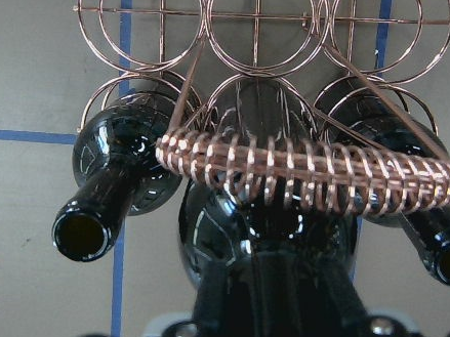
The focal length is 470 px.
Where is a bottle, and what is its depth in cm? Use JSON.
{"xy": [121, 179], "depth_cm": 23.9}
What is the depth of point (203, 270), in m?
0.144
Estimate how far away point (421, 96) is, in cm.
45.3
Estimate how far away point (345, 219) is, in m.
0.182
